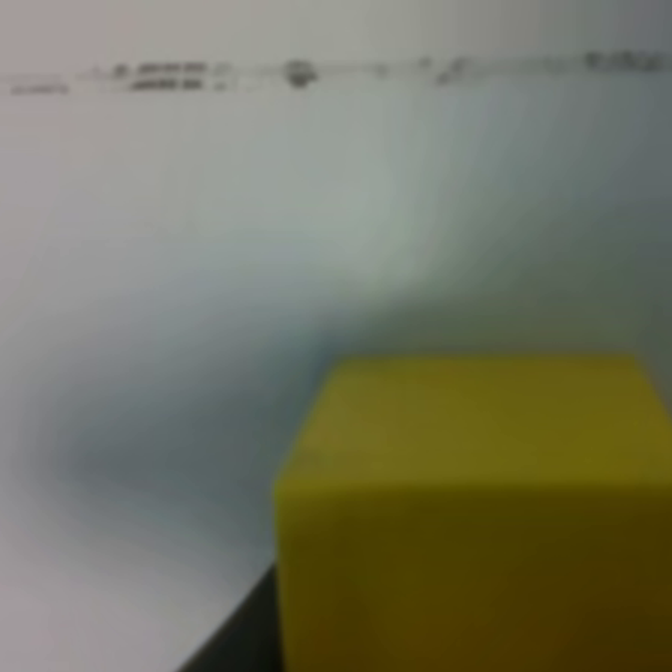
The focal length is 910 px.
Need the left-right offset of the yellow cube wrt the fingertips. (Unit: millimeters)
1 mm to the right
Report the depth value at the yellow cube.
(1) 165 mm (2) 91 mm
2
From the hand camera, give the yellow cube's vertical offset from the gripper centerline.
(1) 22 mm down (2) 22 mm up
2
